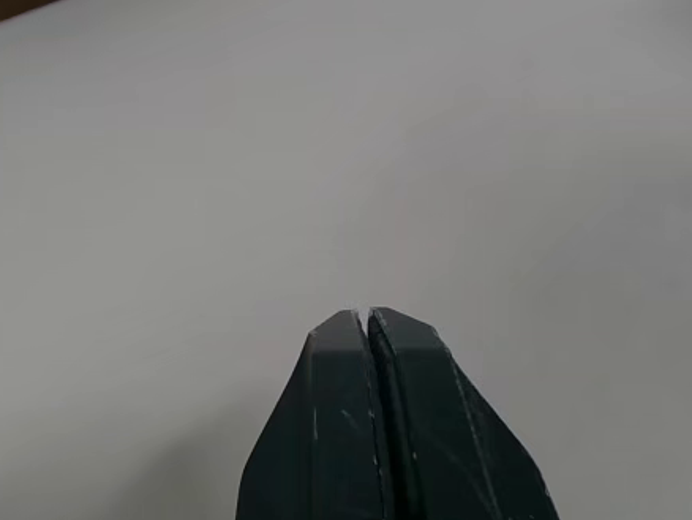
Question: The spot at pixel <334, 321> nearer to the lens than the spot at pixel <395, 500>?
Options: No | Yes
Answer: No

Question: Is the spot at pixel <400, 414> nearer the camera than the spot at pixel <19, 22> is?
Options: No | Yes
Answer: Yes

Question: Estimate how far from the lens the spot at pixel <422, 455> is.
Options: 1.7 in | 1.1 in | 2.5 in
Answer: 2.5 in

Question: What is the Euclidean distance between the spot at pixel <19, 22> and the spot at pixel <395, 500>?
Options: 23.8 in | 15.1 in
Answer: 15.1 in

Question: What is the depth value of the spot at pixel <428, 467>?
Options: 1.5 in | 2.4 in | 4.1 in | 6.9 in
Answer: 2.4 in

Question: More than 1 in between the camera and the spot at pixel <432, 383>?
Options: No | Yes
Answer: Yes

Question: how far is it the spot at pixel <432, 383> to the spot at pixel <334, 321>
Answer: 0.8 in

